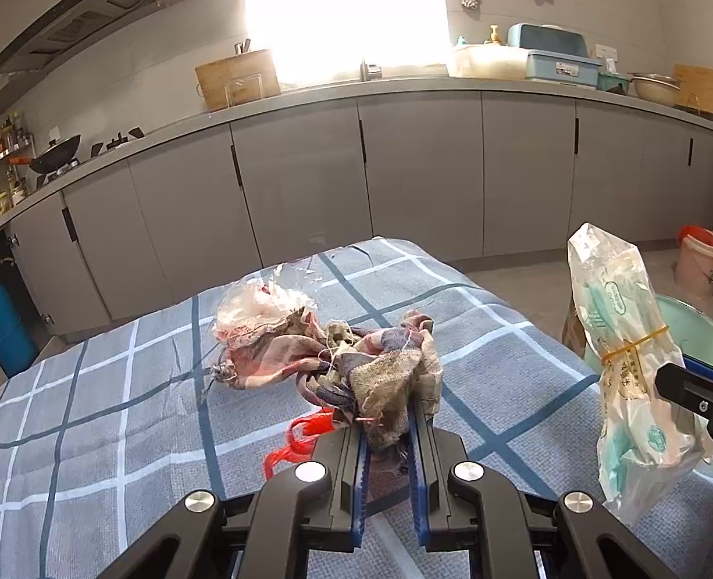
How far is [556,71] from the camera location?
1161 millimetres

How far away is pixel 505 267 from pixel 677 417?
1.360m

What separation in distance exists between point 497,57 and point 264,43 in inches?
40.72

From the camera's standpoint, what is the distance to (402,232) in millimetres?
1288

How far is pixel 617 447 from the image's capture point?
0.458 ft

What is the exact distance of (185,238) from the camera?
4.038 feet

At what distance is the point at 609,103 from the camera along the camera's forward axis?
1019mm

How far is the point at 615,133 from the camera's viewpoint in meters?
1.087

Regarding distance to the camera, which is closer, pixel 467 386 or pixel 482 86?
pixel 467 386

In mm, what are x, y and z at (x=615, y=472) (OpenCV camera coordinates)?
(137, 97, 136)

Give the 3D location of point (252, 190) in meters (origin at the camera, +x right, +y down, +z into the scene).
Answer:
(-0.361, -0.341, 1.171)

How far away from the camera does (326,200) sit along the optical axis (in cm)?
121.0

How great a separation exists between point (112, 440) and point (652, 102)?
208.1cm

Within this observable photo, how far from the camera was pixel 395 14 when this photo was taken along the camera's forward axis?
1.311m

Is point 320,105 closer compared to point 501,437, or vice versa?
point 501,437

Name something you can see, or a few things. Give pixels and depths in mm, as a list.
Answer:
- crumpled checked rag (380, 375): 97 mm
- plaid tablecloth (95, 457): 262 mm

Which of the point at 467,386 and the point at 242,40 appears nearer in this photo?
the point at 467,386

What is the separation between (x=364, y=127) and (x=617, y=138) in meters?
1.039
